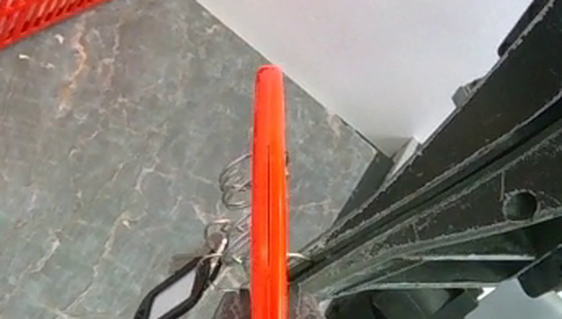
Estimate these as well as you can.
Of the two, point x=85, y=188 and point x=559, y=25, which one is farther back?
point x=85, y=188

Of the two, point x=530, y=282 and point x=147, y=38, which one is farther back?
point x=147, y=38

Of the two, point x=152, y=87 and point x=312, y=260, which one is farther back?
point x=152, y=87

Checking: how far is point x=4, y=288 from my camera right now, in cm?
51.1 cm

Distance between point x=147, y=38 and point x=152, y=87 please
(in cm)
6.8 cm

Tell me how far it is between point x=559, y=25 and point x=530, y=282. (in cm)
9.7 cm

